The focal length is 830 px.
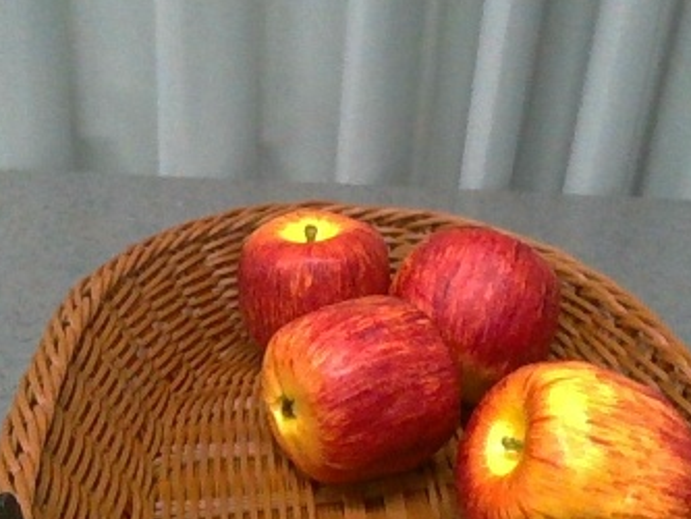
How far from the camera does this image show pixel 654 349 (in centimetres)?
32.3

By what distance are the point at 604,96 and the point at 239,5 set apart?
10.98 inches

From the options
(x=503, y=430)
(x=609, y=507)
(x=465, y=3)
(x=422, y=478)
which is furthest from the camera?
(x=465, y=3)

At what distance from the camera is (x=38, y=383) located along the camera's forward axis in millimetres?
268

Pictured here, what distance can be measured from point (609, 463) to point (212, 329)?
205 millimetres

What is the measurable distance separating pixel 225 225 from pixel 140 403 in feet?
0.351

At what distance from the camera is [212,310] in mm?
390

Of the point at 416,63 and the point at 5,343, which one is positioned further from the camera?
the point at 416,63

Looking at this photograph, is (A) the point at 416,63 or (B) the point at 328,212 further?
(A) the point at 416,63

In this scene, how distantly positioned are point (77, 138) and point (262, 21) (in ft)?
0.581

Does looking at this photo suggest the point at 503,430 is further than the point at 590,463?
Yes

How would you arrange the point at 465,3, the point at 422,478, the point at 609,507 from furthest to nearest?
the point at 465,3, the point at 422,478, the point at 609,507

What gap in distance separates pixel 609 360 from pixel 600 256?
9.22 inches

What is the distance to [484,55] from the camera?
0.629 meters

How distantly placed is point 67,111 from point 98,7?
0.274ft

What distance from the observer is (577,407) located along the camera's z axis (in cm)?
24.7

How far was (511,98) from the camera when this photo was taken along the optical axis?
2.114 feet

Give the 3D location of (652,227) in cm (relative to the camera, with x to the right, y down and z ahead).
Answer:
(22.0, -2.2, 61.6)

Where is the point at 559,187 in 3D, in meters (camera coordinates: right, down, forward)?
(0.172, -0.056, 0.693)

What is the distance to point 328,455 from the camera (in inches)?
11.09

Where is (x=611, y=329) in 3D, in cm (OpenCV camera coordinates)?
(10.8, 2.9, 34.6)

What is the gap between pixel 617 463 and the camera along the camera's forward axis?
238mm

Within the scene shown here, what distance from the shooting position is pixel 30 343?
408 mm
